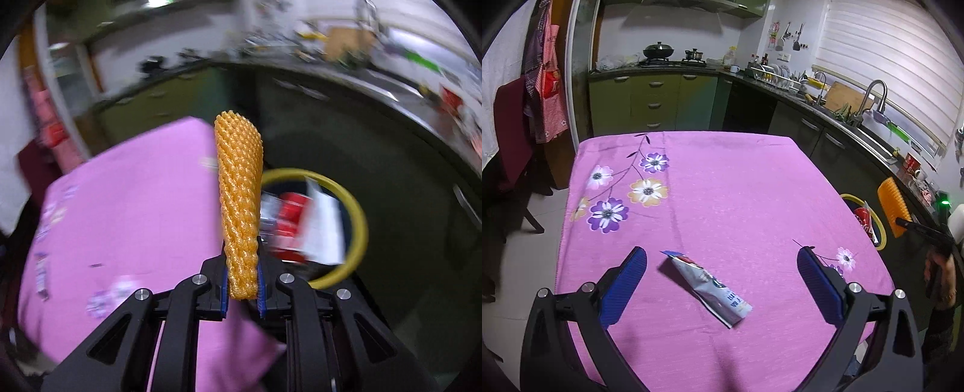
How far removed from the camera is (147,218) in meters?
0.269

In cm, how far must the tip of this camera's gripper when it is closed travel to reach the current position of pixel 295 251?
13.9

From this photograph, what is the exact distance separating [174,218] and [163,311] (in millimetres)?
212

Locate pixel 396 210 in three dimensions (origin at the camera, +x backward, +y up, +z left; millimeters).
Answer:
(-394, -35, -456)

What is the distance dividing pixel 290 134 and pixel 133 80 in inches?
77.34

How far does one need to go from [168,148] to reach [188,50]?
181.3 cm

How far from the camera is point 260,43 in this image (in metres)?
1.045

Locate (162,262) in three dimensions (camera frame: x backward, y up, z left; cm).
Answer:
(-21.5, -8.2, 10.0)

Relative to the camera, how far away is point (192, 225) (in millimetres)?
248

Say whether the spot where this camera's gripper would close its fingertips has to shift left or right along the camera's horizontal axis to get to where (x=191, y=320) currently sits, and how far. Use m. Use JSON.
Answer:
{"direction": "left", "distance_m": 0.018}

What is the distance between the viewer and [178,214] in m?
0.266

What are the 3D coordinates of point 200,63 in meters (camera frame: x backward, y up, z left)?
(-1.445, 1.323, 0.379)

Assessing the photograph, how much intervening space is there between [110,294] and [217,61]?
5.912ft

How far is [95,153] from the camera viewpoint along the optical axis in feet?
4.000

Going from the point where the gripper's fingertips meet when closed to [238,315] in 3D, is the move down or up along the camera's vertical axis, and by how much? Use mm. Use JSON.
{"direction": "down", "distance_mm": 88}

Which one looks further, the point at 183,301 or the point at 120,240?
the point at 120,240

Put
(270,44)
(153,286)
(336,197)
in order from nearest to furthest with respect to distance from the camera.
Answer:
1. (153,286)
2. (336,197)
3. (270,44)

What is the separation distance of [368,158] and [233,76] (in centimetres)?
120.2

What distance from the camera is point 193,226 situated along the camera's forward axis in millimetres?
247

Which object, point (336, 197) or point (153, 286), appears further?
point (336, 197)

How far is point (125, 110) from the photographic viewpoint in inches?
56.08

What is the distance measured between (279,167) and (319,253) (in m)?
0.966

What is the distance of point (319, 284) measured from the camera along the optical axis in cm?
20.6

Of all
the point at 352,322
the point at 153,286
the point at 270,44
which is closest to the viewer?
the point at 352,322

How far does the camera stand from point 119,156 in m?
0.427

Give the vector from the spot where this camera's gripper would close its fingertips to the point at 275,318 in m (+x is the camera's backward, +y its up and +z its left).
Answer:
(0.067, -0.011, -0.013)

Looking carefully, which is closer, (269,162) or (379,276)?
(379,276)
